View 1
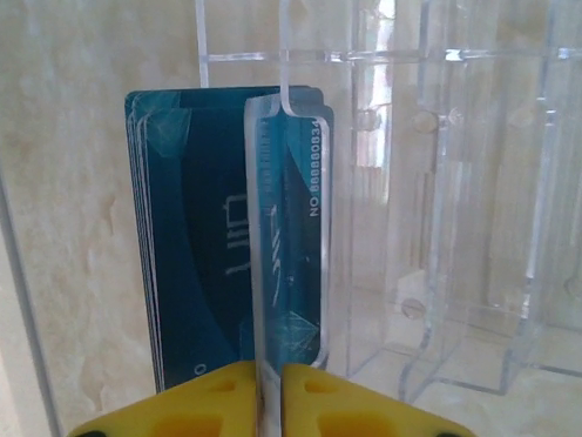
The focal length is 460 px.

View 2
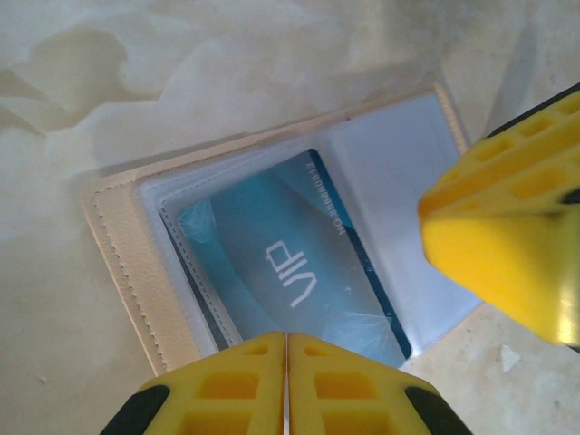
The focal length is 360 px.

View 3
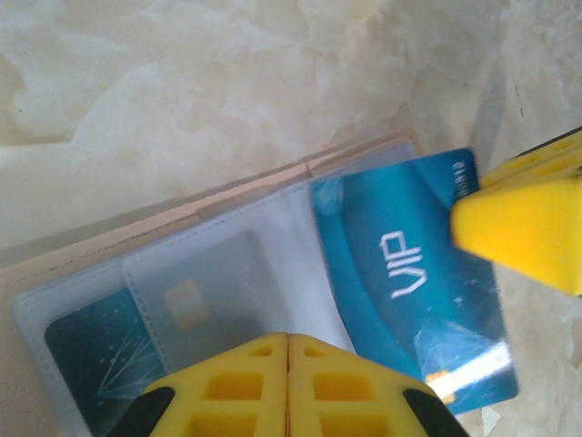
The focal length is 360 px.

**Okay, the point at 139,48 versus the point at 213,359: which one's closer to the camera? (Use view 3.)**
the point at 213,359

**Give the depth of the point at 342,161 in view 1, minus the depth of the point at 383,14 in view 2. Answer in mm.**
38 mm

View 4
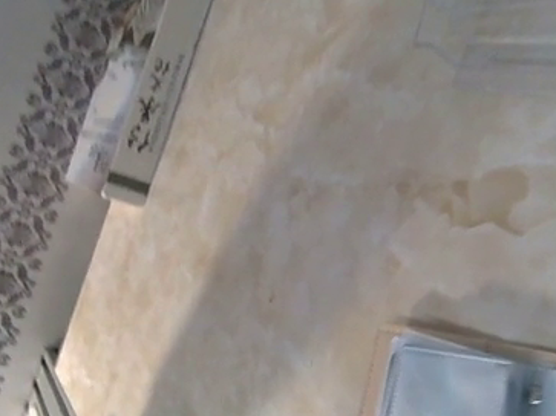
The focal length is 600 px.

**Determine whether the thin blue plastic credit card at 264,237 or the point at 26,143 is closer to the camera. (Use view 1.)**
the thin blue plastic credit card at 264,237

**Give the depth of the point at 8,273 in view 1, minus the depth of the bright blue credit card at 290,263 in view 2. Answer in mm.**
263 mm

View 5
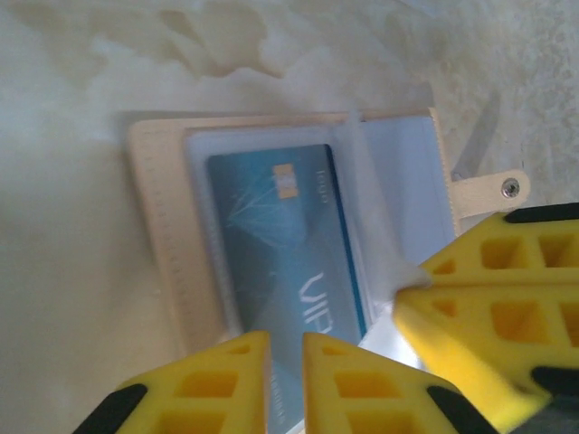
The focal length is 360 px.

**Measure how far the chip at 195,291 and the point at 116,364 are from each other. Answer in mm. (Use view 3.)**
25 mm

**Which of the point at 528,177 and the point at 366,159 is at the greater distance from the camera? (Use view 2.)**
the point at 366,159

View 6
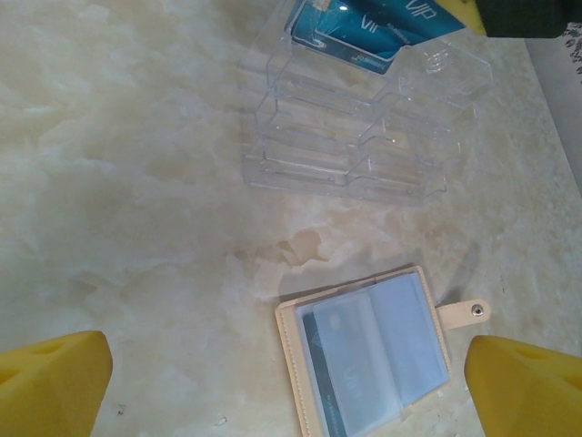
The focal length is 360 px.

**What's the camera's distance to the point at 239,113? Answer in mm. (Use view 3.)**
114 mm

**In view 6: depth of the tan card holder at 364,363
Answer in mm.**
266 mm

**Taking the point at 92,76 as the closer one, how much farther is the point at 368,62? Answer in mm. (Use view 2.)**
51 mm

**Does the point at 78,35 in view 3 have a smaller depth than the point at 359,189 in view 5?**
yes

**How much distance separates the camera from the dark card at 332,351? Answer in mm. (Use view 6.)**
256 mm

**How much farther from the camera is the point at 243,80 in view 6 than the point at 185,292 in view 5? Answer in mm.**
190 mm

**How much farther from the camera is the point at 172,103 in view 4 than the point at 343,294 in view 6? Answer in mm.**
316 mm

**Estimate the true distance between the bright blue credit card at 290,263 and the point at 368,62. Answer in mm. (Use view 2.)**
101 mm

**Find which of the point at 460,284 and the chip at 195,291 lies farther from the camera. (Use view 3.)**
the point at 460,284

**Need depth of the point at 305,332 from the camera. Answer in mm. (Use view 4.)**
319 mm

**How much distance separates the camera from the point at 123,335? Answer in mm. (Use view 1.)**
314 mm

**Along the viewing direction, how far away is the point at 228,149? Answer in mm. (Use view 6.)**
265 mm

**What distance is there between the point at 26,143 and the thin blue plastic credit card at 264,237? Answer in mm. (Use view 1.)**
277 mm

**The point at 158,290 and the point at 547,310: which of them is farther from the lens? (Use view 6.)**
the point at 547,310

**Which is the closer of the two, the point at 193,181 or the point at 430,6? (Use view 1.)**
the point at 193,181

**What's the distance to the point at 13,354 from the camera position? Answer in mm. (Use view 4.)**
721 mm

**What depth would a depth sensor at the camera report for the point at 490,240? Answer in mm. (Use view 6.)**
415 mm

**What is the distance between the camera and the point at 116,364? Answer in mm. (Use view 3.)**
84 mm

